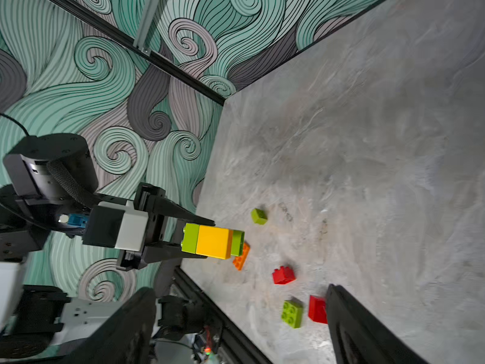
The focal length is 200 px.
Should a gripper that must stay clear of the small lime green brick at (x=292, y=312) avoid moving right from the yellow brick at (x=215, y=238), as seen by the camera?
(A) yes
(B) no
(A)
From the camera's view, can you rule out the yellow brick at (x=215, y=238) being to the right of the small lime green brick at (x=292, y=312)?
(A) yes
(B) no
(A)
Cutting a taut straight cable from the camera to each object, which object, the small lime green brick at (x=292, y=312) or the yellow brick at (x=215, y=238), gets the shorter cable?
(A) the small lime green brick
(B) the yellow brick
(B)
